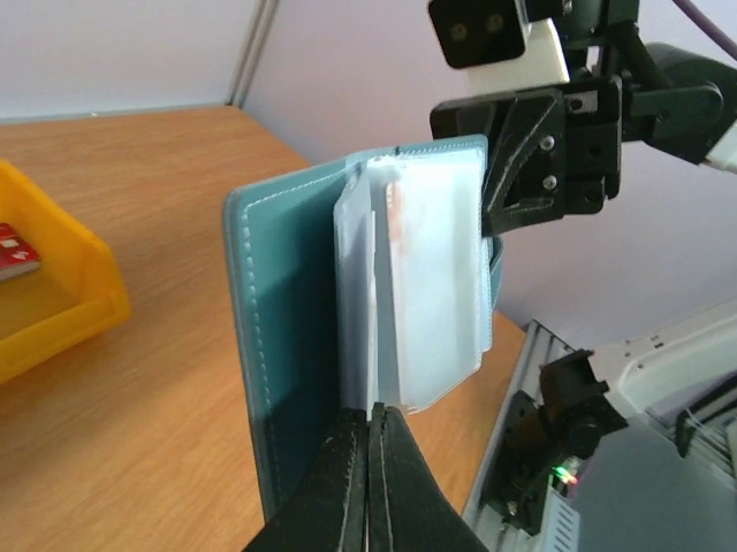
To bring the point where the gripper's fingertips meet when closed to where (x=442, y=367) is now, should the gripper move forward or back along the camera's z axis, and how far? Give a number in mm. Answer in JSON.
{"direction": "forward", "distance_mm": 90}

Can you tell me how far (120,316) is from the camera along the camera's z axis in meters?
0.401

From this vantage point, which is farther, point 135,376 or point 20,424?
point 135,376

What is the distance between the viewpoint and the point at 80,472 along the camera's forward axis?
0.329 meters

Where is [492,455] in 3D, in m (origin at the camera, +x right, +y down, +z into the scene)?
(0.150, 0.216, 0.529)

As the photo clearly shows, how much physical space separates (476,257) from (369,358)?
112 mm

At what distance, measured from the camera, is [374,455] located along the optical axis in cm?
7.5

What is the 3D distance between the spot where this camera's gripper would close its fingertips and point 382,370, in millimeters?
71

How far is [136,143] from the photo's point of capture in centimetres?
65.2

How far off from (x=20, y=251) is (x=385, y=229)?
41.6 centimetres

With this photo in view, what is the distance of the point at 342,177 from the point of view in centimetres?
11.3

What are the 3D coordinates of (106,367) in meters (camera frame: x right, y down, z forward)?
(-0.227, 0.083, 0.394)

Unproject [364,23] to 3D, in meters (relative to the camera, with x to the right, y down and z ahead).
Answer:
(-0.001, -0.421, 0.756)

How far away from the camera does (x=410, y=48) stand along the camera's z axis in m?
0.736

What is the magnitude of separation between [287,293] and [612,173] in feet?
0.684

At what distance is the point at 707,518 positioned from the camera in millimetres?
627

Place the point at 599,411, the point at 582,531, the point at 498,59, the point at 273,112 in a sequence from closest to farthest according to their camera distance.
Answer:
1. the point at 498,59
2. the point at 599,411
3. the point at 582,531
4. the point at 273,112

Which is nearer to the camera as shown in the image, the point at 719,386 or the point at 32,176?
the point at 32,176

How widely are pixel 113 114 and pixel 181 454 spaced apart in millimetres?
571

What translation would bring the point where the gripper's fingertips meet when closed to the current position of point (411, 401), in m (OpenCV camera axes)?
(0.017, 0.016, 0.079)

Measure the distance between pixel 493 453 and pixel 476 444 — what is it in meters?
0.023

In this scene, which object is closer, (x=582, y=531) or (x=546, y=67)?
(x=546, y=67)

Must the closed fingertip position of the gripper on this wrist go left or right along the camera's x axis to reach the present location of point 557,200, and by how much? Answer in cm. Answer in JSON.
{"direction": "right", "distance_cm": 10.1}

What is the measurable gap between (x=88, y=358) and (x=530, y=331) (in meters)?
0.655

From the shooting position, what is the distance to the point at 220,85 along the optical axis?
2.856ft

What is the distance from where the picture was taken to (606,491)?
57.1 cm

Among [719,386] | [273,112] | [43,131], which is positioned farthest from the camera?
[273,112]
